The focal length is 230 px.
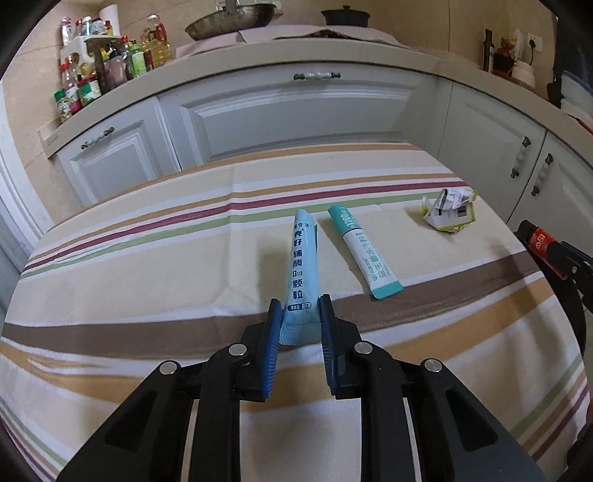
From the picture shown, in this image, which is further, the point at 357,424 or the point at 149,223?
the point at 149,223

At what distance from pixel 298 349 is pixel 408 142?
0.77 meters

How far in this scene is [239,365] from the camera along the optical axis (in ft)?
0.23

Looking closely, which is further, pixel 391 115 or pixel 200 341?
pixel 391 115

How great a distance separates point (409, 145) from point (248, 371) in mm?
380

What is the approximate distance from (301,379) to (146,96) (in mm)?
621

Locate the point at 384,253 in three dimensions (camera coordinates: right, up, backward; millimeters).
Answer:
(69, -10, -170)

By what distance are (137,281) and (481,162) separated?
2.536 feet

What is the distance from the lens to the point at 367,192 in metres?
0.23

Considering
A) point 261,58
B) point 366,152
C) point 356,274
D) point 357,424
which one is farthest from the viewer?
point 261,58

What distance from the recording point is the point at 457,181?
242mm

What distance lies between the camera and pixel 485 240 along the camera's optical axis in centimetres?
17.0

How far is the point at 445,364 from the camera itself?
0.344 feet

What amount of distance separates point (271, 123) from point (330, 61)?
23.0 centimetres

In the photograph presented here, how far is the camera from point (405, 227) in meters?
0.19

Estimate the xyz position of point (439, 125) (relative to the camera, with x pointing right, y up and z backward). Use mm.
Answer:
(468, 388, -583)

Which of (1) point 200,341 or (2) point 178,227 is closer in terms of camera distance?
(1) point 200,341

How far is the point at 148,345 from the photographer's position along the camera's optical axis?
12.6cm

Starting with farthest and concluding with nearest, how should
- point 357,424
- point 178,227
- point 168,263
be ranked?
point 178,227 > point 168,263 > point 357,424

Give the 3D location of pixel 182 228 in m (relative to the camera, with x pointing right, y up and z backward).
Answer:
(-0.113, 0.013, -0.209)

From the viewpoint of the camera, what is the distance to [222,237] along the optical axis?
7.70 inches

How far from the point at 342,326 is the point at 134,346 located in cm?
14.8

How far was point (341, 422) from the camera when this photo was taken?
0.302 ft
